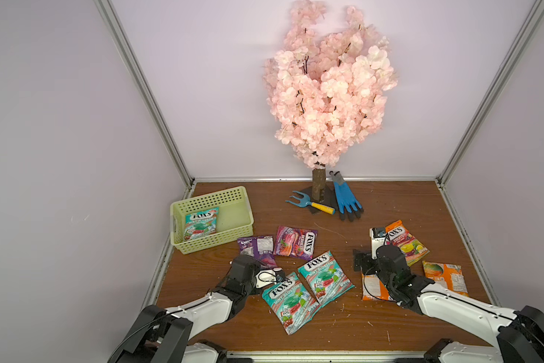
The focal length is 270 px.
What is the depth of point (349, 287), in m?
0.899
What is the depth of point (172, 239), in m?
0.949
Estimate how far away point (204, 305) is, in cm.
56.4
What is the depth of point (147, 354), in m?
0.444
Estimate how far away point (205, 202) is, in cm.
109.7
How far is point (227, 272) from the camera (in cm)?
72.3
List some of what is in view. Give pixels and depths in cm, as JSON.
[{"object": "green mint blossom candy bag", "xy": [326, 280], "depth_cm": 90.6}, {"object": "teal garden fork yellow handle", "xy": [303, 203], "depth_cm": 114.1}, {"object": "artificial pink blossom tree", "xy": [329, 83], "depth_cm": 66.2}, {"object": "orange Fox's fruits candy bag", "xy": [413, 252], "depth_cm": 97.6}, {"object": "blue grey gardening glove", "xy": [346, 204], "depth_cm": 111.3}]
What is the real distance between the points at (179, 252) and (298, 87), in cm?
72.3
